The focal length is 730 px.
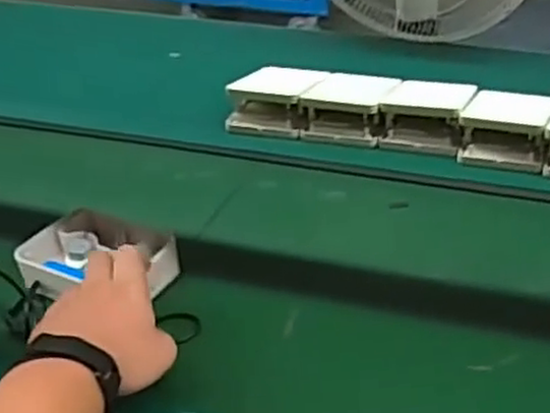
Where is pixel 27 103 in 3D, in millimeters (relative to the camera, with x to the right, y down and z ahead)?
(-352, -144, 1104)

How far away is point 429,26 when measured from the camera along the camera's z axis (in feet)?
4.125

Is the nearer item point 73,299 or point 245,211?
point 73,299

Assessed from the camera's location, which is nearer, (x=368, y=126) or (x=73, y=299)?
(x=73, y=299)

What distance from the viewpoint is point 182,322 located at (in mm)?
660

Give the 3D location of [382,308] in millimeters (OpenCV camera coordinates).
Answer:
(102, 96, 666)

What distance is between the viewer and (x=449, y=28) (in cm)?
123.1

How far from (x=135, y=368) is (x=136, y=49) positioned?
0.850 meters

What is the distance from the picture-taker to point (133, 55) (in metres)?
1.227

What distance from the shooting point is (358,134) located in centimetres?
90.5

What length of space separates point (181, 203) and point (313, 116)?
21.3 centimetres

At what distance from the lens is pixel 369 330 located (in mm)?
642

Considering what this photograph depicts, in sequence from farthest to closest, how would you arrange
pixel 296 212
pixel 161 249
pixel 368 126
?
pixel 368 126 > pixel 296 212 > pixel 161 249

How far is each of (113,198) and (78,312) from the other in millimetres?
330

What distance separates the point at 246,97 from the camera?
96.9 cm

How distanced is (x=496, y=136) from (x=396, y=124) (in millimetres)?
123

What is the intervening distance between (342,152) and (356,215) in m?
0.114

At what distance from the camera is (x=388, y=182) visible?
32.87 inches

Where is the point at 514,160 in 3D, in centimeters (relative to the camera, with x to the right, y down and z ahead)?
(28.4, -5.4, 84.2)

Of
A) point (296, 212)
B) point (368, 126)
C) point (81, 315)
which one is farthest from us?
point (368, 126)

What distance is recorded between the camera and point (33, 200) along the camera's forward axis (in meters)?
0.875

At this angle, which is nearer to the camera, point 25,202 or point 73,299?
point 73,299

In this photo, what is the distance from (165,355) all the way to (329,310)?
0.184 meters
